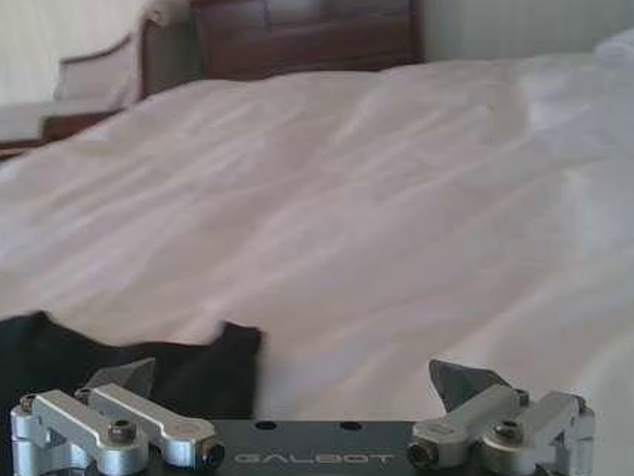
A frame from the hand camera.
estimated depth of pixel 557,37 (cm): 310.9
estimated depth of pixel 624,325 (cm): 36.9
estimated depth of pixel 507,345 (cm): 36.8
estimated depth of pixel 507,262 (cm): 46.3
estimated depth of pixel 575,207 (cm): 52.9
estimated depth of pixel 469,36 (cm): 318.7
